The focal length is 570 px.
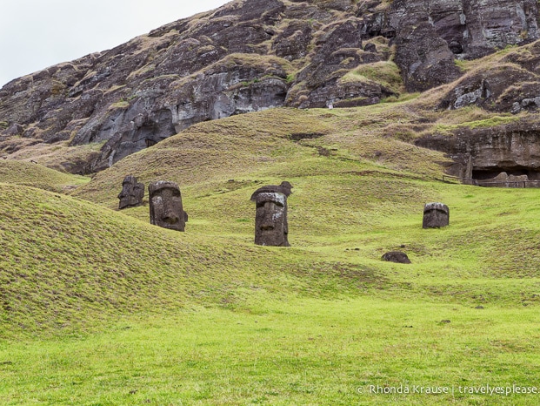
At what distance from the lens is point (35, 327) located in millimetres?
17576

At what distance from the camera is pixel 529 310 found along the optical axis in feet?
67.1

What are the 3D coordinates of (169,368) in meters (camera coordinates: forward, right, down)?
(13.38, -2.37, 3.87)

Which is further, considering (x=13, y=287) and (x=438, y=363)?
(x=13, y=287)

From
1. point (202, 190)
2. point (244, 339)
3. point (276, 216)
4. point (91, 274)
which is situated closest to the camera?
point (244, 339)

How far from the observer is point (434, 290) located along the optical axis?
25910mm

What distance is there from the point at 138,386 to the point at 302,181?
153ft

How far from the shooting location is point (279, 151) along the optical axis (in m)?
71.6

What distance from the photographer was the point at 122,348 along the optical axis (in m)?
15.8

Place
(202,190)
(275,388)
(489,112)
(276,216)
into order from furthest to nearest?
(489,112)
(202,190)
(276,216)
(275,388)

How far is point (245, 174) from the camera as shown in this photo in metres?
62.2

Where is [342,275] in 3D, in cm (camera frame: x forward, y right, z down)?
(2861, 362, 364)

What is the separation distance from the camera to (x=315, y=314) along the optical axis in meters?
22.0

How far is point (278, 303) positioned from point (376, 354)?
33.1 feet

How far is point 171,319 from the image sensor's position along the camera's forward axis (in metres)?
20.4

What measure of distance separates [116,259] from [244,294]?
19.0 feet

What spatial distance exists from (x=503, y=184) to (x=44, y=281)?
47.4 m

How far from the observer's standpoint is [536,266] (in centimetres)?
2767

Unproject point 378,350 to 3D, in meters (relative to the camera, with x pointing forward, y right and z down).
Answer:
(14.66, 2.79, 3.79)

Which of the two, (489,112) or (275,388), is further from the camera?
(489,112)

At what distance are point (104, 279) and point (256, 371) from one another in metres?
11.7

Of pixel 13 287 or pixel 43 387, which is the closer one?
pixel 43 387

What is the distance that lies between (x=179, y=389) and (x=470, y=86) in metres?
77.2
